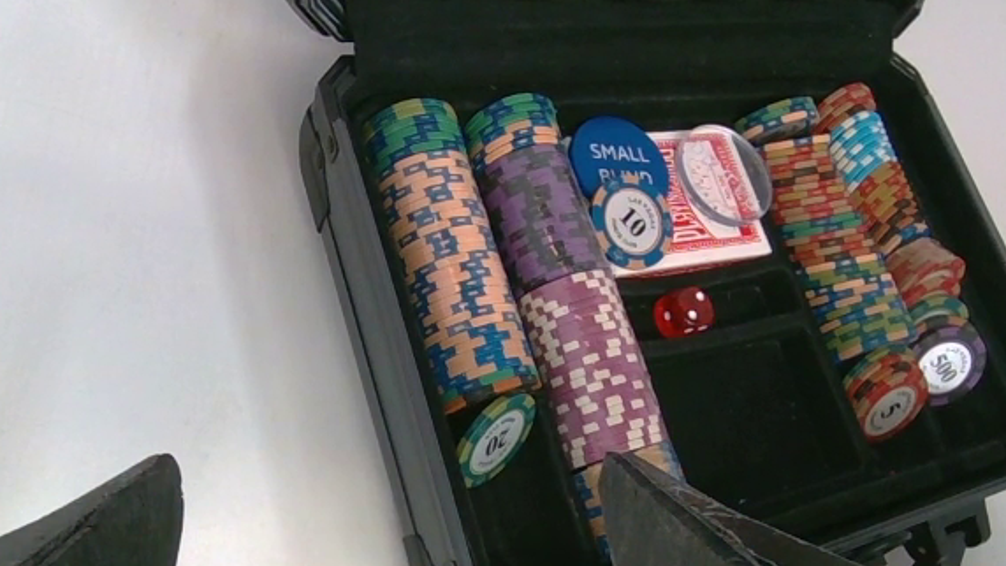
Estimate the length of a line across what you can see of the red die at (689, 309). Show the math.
Real span ≈ 2.4 cm
Opposite edges: (656, 319), (711, 304)
Span in the image = √((711 - 656)² + (319 - 304)²) = 57 px
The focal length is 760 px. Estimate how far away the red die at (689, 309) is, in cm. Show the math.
Distance = focal length · real span / span in the image = 760 · 2.4 / 57 = 32.0 cm
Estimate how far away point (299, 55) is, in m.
0.322
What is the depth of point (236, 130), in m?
0.301
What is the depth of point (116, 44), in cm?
29.6
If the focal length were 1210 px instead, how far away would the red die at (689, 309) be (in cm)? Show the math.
Distance = focal length · real span / span in the image = 1210 · 2.4 / 57 = 50.9 cm
